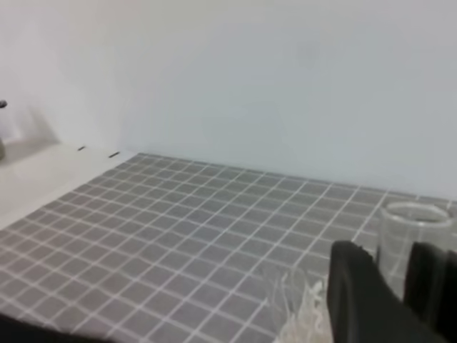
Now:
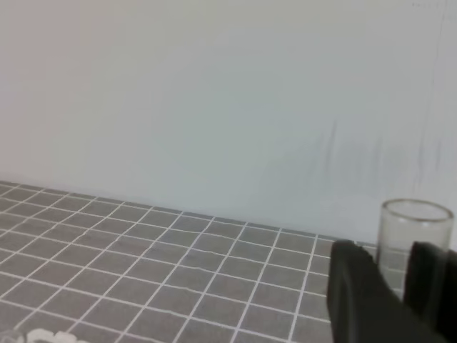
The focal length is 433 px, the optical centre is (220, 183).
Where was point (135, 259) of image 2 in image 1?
[356, 232]
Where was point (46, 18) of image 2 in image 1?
[270, 39]
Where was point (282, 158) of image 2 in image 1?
out of view
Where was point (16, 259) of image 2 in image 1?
[264, 230]
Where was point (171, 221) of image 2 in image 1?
[378, 200]
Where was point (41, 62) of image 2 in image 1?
[266, 73]
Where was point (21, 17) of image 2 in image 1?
[250, 40]
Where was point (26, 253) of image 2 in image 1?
[270, 225]
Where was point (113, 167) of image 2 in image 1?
[323, 154]
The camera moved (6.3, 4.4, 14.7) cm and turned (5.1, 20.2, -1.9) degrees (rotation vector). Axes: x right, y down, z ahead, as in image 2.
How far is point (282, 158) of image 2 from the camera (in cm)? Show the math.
Match in image 1: out of view, so can't triangulate
Depth ≈ 56.2 cm
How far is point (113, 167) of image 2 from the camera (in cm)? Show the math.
Match in image 1: (323, 154)
Lens distortion: small
With the camera's turn undone = (323, 154) rotated by (-5.1, -20.2, 1.9) degrees = (168, 194)
Disparity in x = 168 − 113 = 55 px
Pixels from centre = 168 − 220 = -52 px
Depth = (focal length × move right − pixels from centre × move ahead) / disparity = (433 × 6.3 − (-52) × 14.7) / 55 = (2727.9 − (-764.4)) / 55 = 3492.3 / 55 = 63.5 cm
